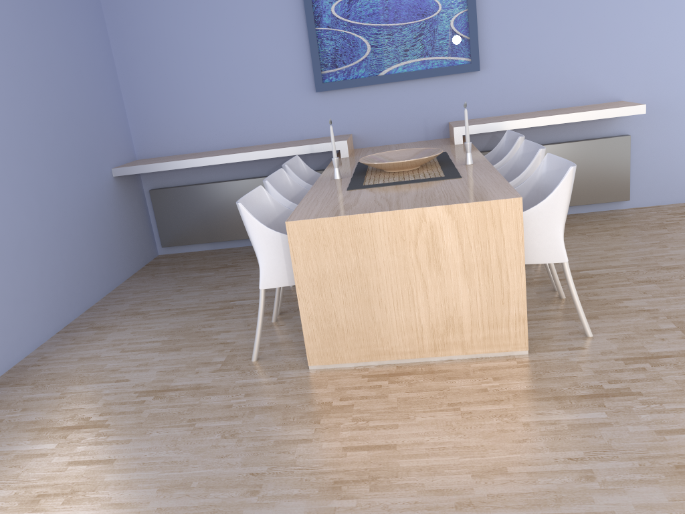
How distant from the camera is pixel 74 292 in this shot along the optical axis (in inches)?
154

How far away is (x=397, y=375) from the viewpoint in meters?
2.63

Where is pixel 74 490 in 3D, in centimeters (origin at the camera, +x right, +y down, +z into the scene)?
(-96, 84, 212)

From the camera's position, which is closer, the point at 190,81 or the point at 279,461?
the point at 279,461

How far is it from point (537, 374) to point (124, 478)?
167cm

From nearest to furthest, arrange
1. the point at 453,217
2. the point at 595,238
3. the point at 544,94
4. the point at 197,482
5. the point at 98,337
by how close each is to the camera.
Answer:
1. the point at 197,482
2. the point at 453,217
3. the point at 98,337
4. the point at 595,238
5. the point at 544,94

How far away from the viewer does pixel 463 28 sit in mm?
4366

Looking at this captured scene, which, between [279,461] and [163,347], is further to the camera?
[163,347]

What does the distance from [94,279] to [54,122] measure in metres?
1.08

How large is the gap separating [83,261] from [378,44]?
8.65 feet

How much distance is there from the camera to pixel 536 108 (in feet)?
14.9

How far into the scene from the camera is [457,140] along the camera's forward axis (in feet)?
13.9

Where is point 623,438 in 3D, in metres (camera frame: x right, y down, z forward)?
(0.95, 0.61, 2.01)

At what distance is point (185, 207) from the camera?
498 centimetres

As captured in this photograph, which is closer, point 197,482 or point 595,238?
point 197,482

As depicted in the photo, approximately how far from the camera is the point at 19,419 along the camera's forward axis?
2.68 m

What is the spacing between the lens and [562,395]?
7.57 ft

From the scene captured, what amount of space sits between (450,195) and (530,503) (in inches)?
53.1

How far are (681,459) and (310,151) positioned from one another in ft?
10.3

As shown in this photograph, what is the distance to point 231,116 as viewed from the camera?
15.7ft

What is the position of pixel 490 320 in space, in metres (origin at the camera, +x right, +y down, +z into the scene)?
(0.65, 0.28, 2.62)

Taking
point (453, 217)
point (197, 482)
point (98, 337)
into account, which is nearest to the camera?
point (197, 482)

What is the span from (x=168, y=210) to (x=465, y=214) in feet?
10.5
